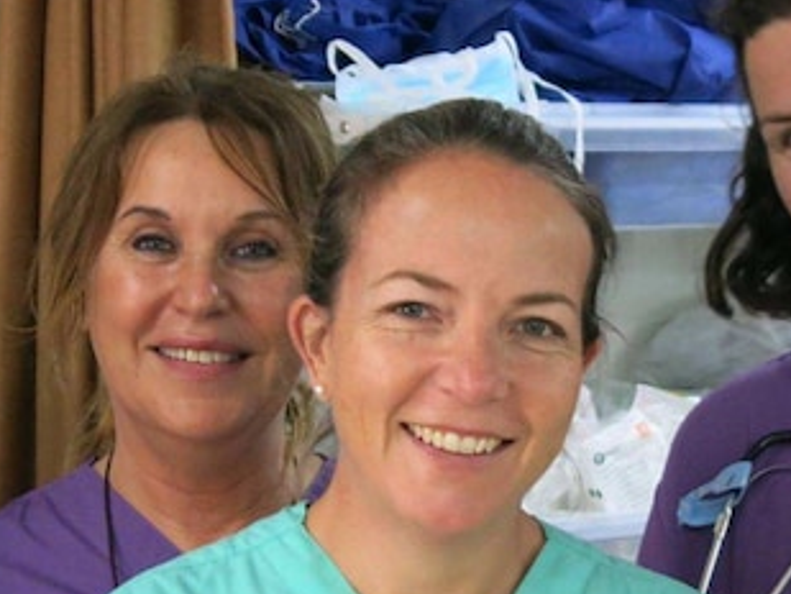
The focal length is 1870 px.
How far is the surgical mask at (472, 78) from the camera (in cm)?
242.2
